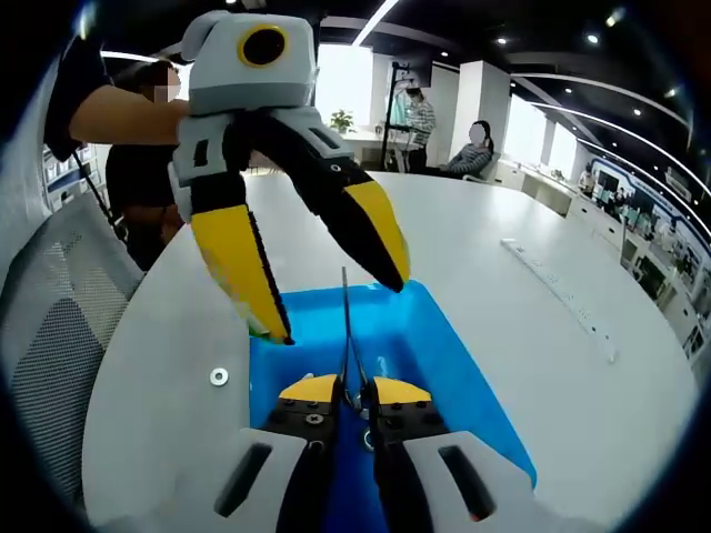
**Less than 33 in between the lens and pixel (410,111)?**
no

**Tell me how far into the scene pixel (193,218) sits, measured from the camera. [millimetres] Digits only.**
67

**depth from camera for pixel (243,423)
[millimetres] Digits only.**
119

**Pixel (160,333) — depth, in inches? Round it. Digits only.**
6

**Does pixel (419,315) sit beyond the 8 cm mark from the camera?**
yes

